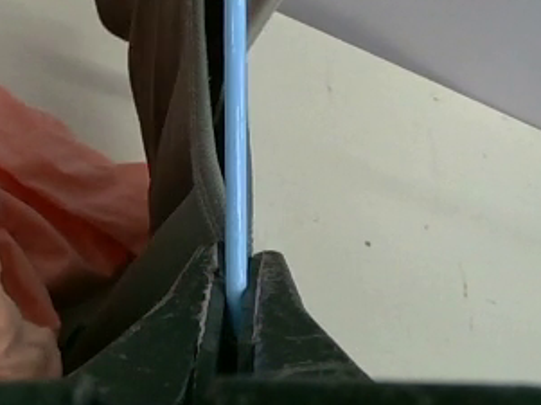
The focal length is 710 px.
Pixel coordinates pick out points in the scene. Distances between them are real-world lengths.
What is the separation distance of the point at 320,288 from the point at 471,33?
1.030 ft

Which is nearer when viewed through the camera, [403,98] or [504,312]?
[504,312]

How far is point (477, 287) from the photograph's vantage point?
27.23 inches

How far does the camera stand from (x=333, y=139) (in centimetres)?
68.5

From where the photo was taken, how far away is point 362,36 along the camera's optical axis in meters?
0.746

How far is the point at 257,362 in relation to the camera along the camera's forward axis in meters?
0.088

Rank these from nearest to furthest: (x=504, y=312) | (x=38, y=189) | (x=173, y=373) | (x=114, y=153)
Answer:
(x=173, y=373) → (x=38, y=189) → (x=114, y=153) → (x=504, y=312)

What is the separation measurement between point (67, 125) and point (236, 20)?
0.461 metres

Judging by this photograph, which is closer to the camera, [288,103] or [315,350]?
[315,350]

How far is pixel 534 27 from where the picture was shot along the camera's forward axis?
69.5cm

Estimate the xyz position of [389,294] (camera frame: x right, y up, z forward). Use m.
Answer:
(0.108, -0.083, 0.645)

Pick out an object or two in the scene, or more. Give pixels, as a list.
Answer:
- hanger (236,17)

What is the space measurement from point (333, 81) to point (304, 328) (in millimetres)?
632

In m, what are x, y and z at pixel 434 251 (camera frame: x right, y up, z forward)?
(0.159, -0.047, 0.685)

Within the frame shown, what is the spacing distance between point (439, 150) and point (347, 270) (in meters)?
0.190

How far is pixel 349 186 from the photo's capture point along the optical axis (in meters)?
0.673

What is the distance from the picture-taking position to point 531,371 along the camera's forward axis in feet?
2.236

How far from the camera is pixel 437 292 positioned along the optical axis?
669 millimetres
